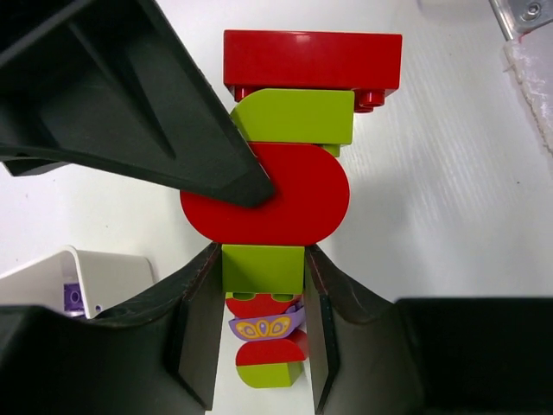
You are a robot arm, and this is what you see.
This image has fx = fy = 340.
Q: Which one is more in the foreground, point (67,310) or point (287,217)?
A: point (287,217)
Q: Is point (246,84) set back farther from the camera than point (62,285)?
A: no
Q: Relative to the camera, is point (173,174) farther off than point (61,171)?
A: no
Q: Range to point (396,271) (cm)? Leave out the unit.
A: 27.6
Q: What's the as-the-crow-flies distance from point (61,171) to point (173,174) (cm)? Leave out the unit.
A: 39.4
Q: Let me check the distance from point (246,84) to point (287,217). (in cm) Leave out the unit.
A: 5.1
Q: Give the 3D distance separating point (67,310) and point (62,285). (in cm) Leave out the unit.
A: 2.9
